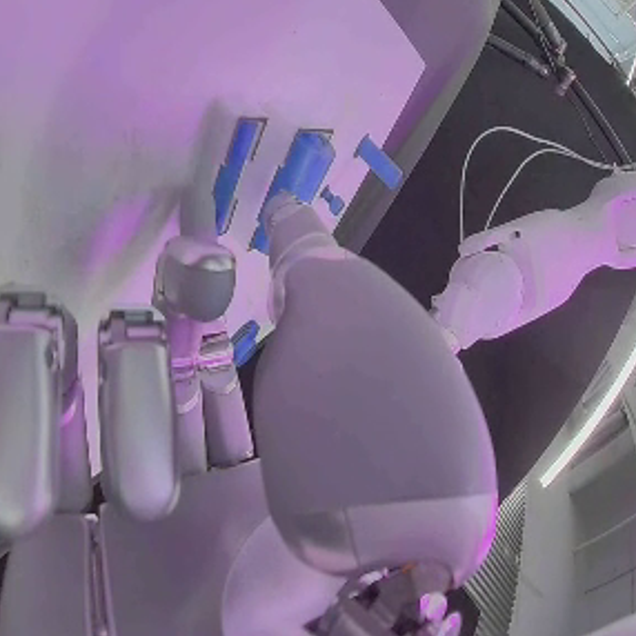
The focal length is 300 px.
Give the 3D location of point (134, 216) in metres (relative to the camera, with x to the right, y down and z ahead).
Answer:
(-0.072, -0.032, 0.100)

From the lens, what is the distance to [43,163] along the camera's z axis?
55 millimetres

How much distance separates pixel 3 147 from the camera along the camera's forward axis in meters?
0.042

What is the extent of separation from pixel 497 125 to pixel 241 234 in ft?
2.418

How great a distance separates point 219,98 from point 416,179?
2.451 ft

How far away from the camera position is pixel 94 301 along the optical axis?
0.108m

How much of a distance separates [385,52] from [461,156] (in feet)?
1.970

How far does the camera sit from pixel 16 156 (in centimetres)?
4.7

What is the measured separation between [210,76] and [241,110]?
0.082 feet

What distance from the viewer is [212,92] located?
3.69 inches

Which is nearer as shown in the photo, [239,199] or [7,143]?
[7,143]

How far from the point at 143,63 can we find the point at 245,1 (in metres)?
0.042

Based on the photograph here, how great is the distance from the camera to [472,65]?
53.4cm

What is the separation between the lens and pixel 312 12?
10.6 centimetres

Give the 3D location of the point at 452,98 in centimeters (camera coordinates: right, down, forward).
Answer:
(31.5, -37.3, 56.8)

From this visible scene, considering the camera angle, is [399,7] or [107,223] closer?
[107,223]

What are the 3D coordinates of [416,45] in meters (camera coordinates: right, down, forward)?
(0.102, -0.196, 0.227)

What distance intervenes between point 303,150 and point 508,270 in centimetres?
34.4

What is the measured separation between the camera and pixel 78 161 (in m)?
0.065

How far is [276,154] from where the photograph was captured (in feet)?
0.435

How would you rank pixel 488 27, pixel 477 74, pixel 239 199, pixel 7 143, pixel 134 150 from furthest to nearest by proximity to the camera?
pixel 477 74, pixel 488 27, pixel 239 199, pixel 134 150, pixel 7 143

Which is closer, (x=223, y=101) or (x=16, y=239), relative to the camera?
(x=16, y=239)

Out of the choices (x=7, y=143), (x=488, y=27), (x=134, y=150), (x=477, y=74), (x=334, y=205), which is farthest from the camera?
(x=477, y=74)
